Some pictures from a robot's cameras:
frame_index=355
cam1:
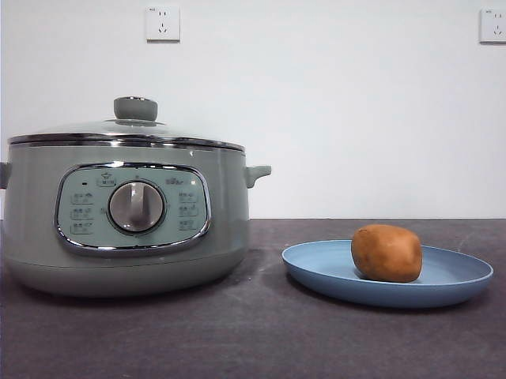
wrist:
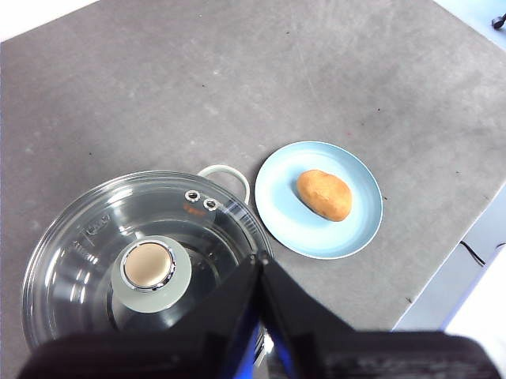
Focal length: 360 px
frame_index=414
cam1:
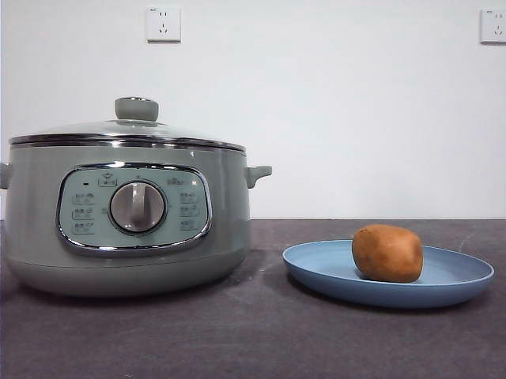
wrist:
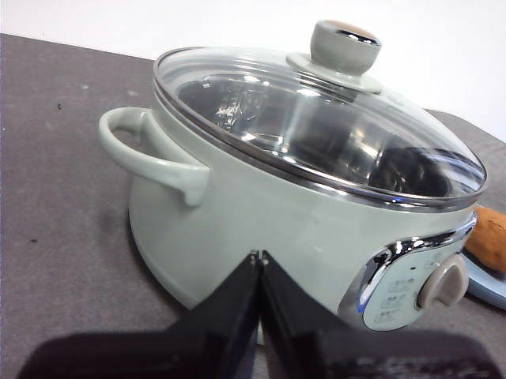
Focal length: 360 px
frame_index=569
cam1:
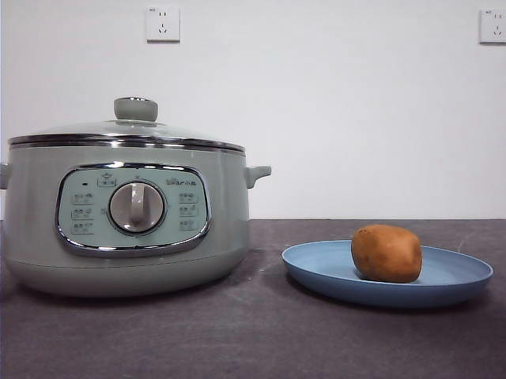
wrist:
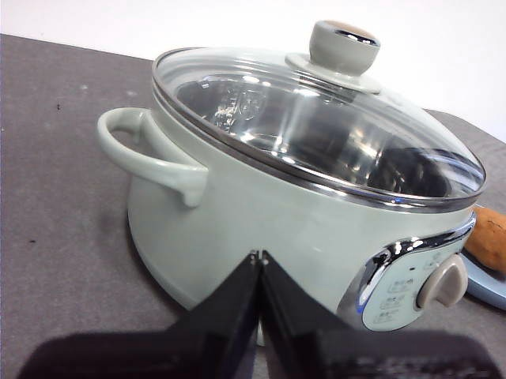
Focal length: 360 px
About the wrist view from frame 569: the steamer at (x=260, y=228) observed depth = 0.19m
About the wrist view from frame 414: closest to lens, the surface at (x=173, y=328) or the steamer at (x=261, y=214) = the surface at (x=173, y=328)
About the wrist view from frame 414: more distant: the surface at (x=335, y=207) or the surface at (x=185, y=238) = the surface at (x=185, y=238)
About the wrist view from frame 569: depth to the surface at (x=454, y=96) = 1.05m
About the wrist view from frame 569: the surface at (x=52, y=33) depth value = 0.64m
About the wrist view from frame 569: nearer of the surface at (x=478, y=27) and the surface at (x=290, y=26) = the surface at (x=290, y=26)
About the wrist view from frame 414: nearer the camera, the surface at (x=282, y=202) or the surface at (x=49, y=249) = the surface at (x=282, y=202)
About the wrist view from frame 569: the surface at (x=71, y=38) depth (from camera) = 0.66m
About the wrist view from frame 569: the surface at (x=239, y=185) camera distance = 0.18m
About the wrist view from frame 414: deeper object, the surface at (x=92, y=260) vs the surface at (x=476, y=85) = the surface at (x=476, y=85)
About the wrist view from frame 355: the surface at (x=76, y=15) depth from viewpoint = 0.68m
